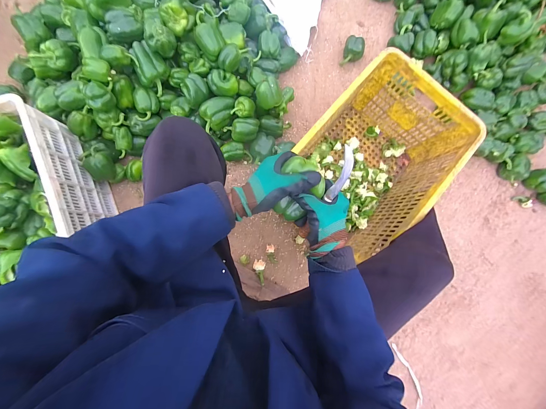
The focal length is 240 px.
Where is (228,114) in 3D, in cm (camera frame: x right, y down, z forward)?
(-13.8, -27.8, 72.9)

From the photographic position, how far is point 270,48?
77.2 cm

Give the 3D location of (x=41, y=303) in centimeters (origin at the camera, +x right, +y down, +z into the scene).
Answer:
(-20.5, 8.8, 20.9)

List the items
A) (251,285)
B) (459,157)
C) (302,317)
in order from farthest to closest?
1. (251,285)
2. (459,157)
3. (302,317)

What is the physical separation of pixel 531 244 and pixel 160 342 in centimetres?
130.0

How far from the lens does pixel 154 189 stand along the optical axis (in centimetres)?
40.4

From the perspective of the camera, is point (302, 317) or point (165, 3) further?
point (165, 3)

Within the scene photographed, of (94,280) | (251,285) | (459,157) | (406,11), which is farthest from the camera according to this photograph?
(406,11)

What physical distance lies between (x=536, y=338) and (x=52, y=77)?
6.236ft

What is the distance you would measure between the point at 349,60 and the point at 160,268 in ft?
3.01

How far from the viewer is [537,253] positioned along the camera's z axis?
0.91 metres

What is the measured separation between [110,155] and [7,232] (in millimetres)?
309

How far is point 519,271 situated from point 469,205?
0.32 m

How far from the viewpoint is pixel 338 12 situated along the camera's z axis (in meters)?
0.91

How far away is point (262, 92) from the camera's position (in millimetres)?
715

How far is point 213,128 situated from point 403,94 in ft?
1.91

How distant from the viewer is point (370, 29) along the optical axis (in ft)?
2.98

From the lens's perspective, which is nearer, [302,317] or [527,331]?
[302,317]

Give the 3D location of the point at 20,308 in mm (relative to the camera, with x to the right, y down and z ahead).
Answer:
(-213, 88, 199)

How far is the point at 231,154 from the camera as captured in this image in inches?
31.49

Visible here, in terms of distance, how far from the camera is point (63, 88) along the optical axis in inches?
25.53

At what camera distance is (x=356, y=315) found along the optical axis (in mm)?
342

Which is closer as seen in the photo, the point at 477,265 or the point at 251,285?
the point at 251,285
